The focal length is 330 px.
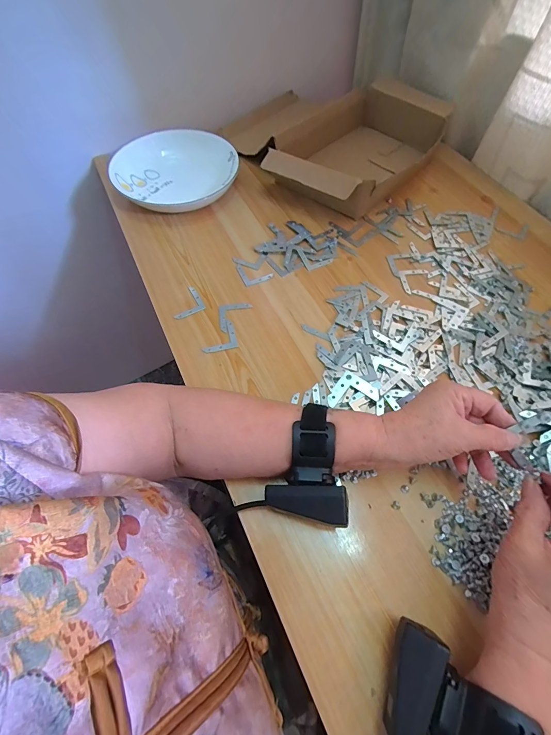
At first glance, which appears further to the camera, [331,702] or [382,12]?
[382,12]

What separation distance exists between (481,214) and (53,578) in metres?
0.67

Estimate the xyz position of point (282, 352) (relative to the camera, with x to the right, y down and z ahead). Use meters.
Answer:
(0.008, -0.018, 0.398)

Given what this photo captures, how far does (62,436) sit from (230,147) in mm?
567

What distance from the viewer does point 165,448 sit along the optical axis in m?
0.28

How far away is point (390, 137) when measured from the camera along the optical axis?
642 millimetres

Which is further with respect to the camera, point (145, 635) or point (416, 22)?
point (416, 22)

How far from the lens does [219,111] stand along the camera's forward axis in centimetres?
72.2

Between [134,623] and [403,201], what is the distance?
64.1 centimetres

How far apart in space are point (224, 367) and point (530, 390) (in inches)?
13.46

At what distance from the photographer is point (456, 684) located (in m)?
0.22

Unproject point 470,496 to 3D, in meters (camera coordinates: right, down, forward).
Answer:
(0.186, 0.124, 0.316)

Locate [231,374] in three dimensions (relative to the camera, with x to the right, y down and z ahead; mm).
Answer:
(-51, 9, 383)

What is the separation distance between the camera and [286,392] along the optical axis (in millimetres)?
369

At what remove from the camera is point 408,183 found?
585 millimetres

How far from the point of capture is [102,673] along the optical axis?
0.13m

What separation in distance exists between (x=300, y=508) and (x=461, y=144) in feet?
2.49

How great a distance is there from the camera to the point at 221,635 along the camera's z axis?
0.593 ft

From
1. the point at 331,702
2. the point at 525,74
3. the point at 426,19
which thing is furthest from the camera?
the point at 426,19

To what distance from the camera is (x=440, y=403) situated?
0.875 feet

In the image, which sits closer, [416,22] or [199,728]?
[199,728]

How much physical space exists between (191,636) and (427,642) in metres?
0.17

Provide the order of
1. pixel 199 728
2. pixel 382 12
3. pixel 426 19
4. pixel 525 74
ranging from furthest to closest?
1. pixel 382 12
2. pixel 426 19
3. pixel 525 74
4. pixel 199 728
